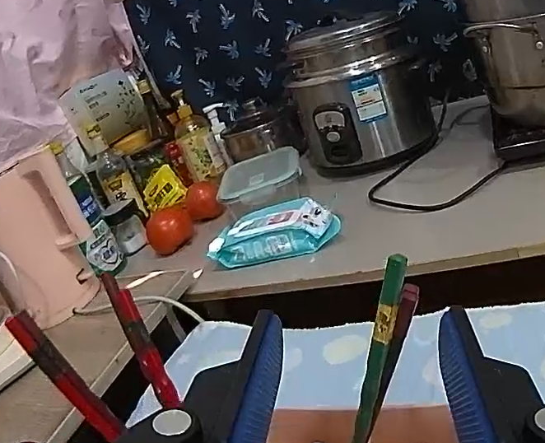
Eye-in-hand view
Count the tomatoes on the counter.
There are two tomatoes.
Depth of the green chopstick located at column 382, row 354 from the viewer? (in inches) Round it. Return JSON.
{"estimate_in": 8}
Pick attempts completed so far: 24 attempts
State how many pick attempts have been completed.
24 attempts
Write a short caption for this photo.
Robot grippers at a cluttered kitchen counter
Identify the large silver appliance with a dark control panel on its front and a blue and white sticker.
It is a rice cooker.
